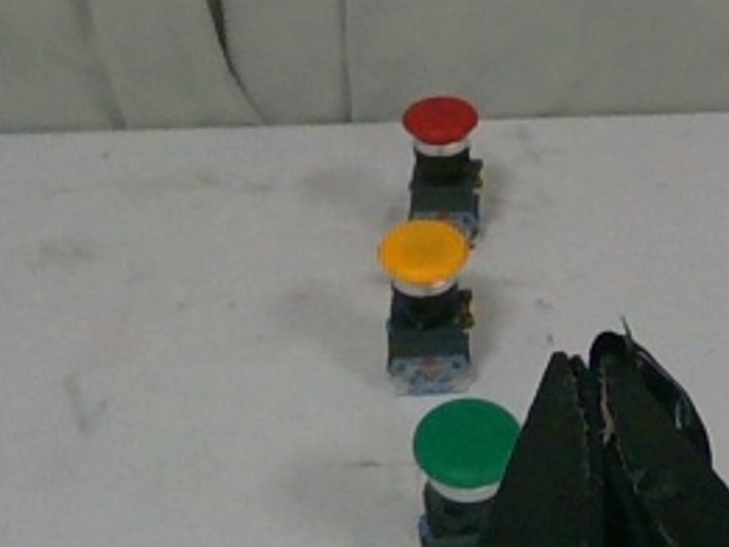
Toward the green button at pixel 465,439, the red-capped button at pixel 439,124 must move in the image in this vertical direction: down.
The way the yellow cap at pixel 423,252 must go, vertically in the frame, to land at the red-capped button at pixel 439,124 is up.
the green button at pixel 465,439 is the destination; in depth from the camera, the red-capped button at pixel 439,124 goes closer
